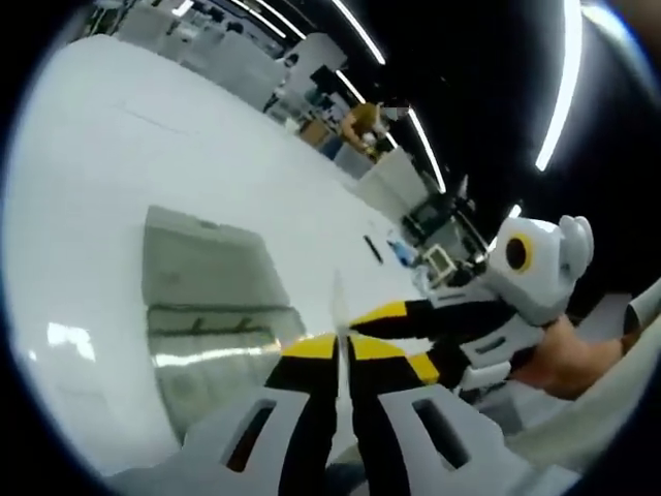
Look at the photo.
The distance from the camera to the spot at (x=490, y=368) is 8.9 centimetres.
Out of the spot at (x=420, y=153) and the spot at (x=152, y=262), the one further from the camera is the spot at (x=420, y=153).
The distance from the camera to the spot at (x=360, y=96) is 370.8 centimetres.
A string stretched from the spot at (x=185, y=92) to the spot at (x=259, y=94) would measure 70.8 centimetres.
